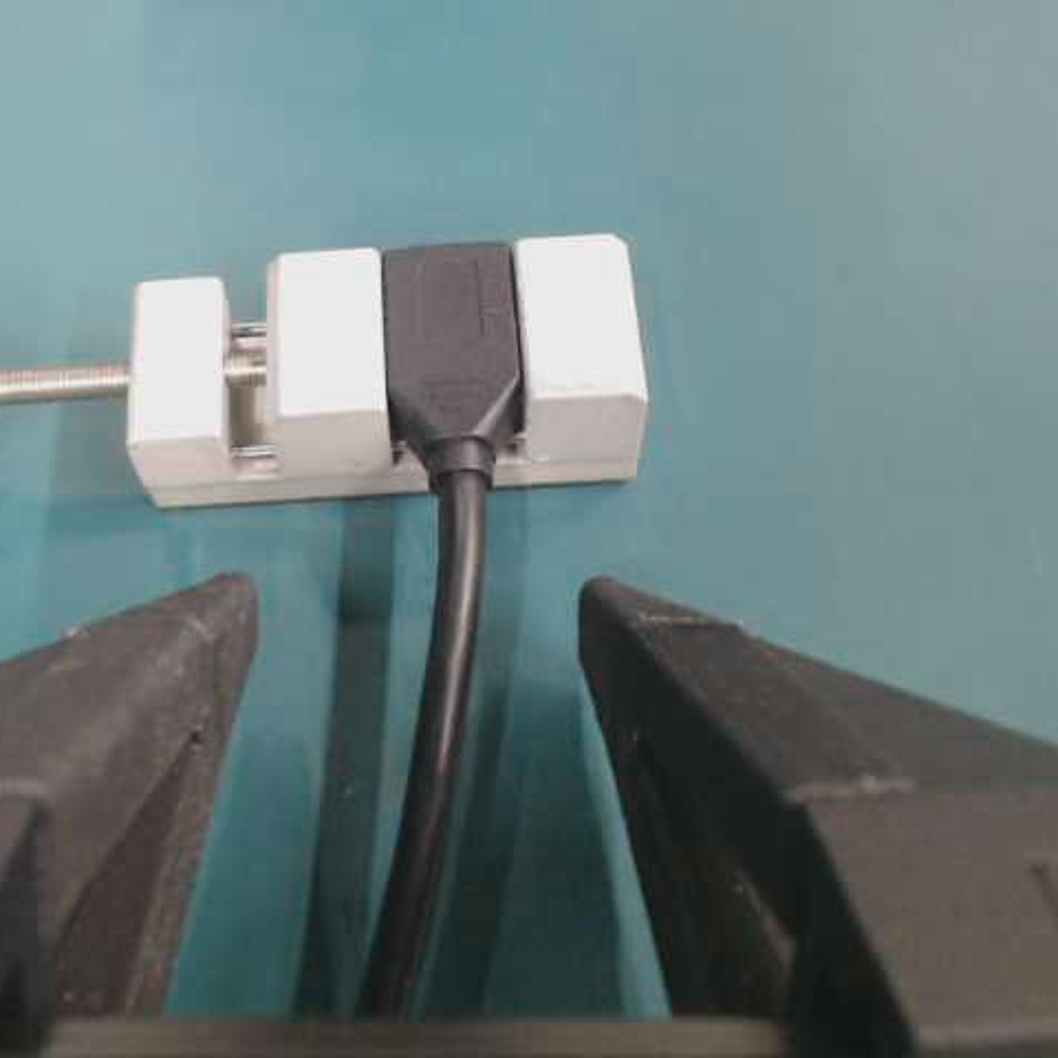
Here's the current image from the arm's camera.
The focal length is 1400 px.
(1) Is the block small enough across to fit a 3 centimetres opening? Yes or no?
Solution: yes
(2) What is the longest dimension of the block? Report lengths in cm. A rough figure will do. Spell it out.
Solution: three centimetres
